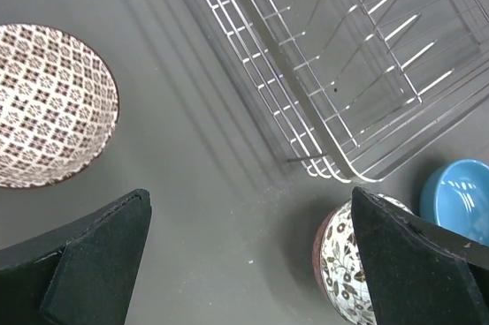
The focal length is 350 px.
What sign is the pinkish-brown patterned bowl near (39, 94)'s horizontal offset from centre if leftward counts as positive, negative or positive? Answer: Positive
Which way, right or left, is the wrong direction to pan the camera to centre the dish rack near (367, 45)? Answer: Left
